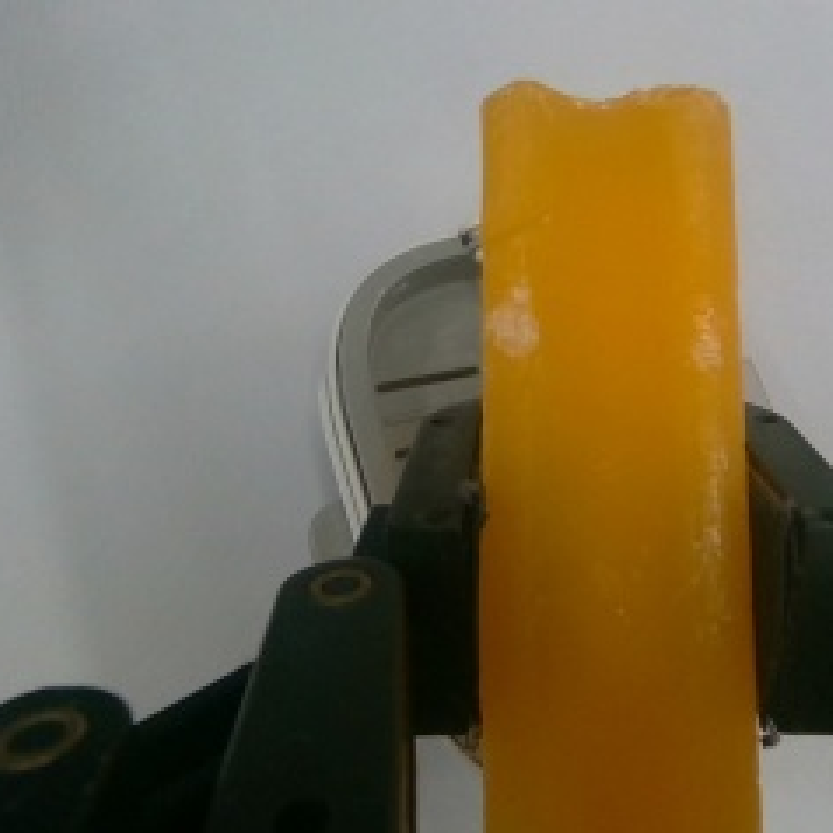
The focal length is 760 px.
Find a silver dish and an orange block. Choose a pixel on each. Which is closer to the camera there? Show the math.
Silver dish: at (397, 372), depth ≈ 16.8 cm
Orange block: at (607, 316), depth ≈ 8.0 cm
Comparison: 8.0 < 16.8
Closer to the camera: orange block
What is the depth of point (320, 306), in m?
0.224
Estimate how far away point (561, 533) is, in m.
0.078
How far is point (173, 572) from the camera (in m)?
0.203
